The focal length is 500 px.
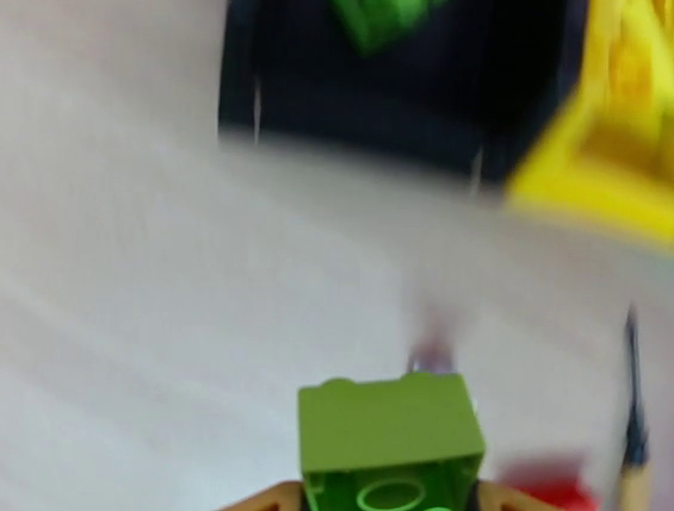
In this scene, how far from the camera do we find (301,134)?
0.611 feet

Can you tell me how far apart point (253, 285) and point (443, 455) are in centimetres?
16.3

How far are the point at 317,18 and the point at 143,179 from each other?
0.108 metres

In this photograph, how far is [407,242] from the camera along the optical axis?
234mm

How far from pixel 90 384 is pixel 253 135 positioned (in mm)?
150

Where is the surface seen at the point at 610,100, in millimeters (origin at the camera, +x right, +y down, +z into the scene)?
(123, -72, 196)

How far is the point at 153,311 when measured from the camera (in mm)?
224

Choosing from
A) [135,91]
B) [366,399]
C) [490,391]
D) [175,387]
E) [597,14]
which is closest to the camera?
[366,399]

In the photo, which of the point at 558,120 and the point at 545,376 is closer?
the point at 558,120

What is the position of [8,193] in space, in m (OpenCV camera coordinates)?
(-0.165, -0.031, 0.206)

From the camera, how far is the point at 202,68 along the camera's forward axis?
0.211 m

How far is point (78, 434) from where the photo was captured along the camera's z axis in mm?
227

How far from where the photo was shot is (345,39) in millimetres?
215

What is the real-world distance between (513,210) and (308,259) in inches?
4.08

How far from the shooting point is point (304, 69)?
215 millimetres

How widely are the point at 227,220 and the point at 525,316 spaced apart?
157mm

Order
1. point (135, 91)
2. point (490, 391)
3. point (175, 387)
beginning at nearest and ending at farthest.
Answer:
point (135, 91), point (175, 387), point (490, 391)

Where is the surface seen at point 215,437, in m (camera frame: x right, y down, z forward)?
(-0.063, 0.091, 0.237)

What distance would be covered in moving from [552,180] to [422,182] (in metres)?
0.062

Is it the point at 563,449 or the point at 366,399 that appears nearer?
the point at 366,399

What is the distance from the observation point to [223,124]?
182 mm

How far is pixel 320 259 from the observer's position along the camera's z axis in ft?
0.755

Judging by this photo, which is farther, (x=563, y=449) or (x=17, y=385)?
(x=563, y=449)
